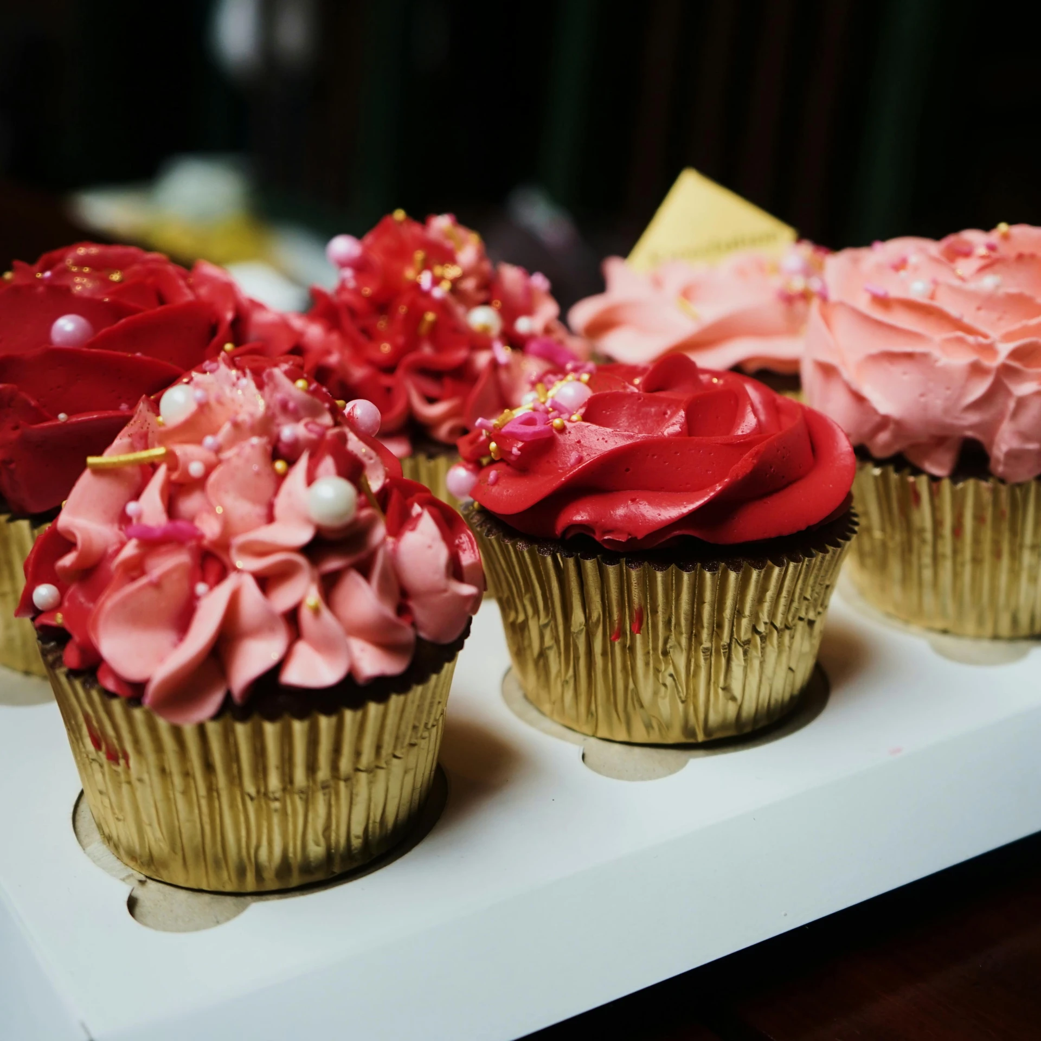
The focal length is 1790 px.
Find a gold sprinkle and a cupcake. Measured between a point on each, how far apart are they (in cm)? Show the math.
Gold sprinkle: at (126, 459), depth ≈ 27.6 cm
Cupcake: at (252, 631), depth ≈ 26.9 cm
Gap across the image ≈ 3.3 cm
Depth gap = 27.6 − 26.9 = 0.7 cm
Distance = √(gap across the image² + depth gap²) = √(3.3² + 0.7²) = 3.4 cm
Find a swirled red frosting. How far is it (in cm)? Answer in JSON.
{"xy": [663, 461], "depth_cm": 31.4}
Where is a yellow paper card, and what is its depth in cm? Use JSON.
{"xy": [706, 226], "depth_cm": 47.0}
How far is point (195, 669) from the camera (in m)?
0.266
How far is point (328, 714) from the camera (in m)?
0.273
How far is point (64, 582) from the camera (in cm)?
28.2
